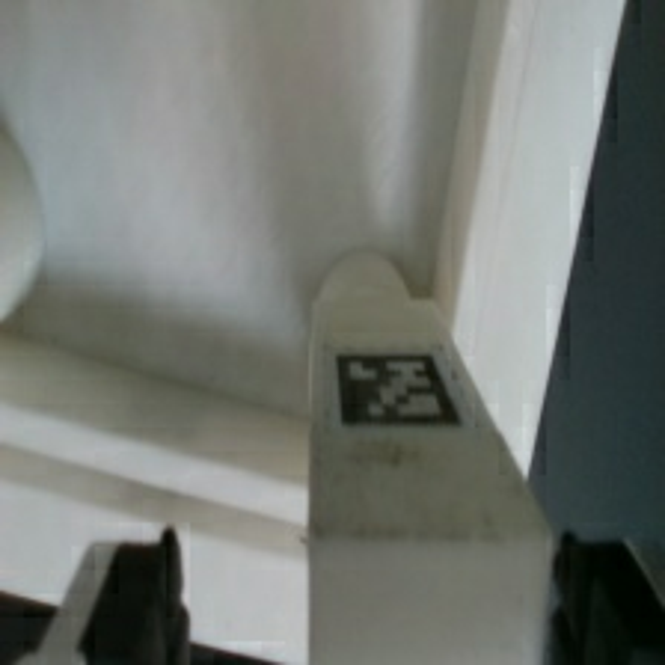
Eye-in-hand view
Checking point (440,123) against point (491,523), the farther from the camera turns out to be point (440,123).
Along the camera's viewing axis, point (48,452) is 13.0 centimeters out.
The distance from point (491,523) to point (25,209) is 13.5 centimeters.
